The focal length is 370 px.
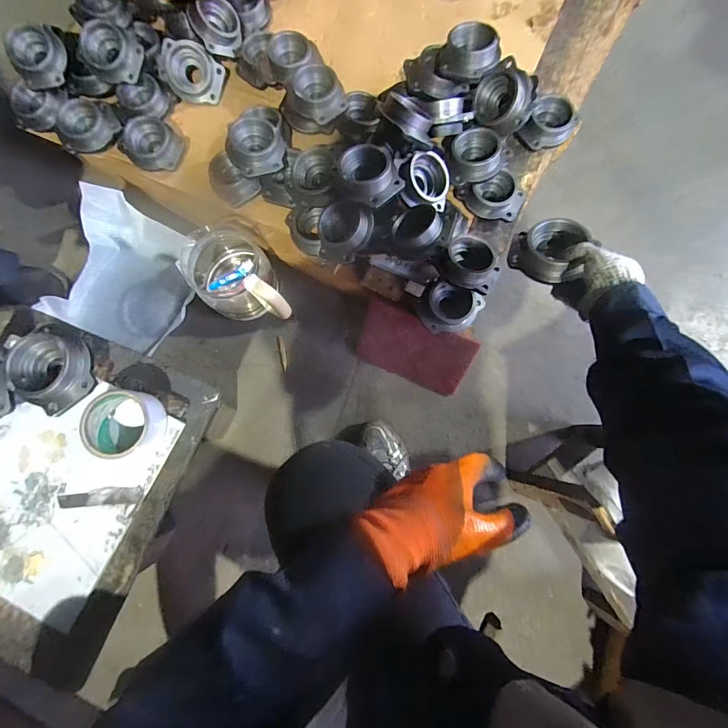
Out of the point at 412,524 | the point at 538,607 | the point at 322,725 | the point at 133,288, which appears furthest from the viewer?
the point at 133,288

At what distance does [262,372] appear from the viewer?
81.9 cm

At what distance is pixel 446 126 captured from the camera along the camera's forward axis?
26.90 inches

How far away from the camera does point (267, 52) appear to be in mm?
729

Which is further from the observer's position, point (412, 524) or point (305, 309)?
point (305, 309)

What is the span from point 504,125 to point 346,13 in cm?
47.8

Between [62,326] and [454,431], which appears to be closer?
[62,326]

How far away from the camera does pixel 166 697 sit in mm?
224

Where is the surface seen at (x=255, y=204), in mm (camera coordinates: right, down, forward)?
(-215, -316, 731)

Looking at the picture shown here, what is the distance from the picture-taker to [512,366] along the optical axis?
2.637 ft

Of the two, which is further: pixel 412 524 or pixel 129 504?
pixel 129 504

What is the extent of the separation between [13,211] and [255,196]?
0.642 metres

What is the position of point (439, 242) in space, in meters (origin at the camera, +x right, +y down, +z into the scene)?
(0.122, -0.196, 0.593)

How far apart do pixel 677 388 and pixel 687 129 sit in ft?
3.095

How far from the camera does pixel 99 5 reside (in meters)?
0.740

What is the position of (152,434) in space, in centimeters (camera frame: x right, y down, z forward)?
(-29.1, 9.7, 50.7)

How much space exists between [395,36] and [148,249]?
740mm

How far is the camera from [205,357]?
83.7 cm

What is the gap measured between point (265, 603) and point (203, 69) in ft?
3.177

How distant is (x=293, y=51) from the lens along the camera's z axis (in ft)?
2.393

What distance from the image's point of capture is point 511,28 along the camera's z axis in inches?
31.95

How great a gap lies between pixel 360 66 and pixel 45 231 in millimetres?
844

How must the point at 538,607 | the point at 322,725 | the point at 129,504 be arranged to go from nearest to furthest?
the point at 322,725 → the point at 129,504 → the point at 538,607
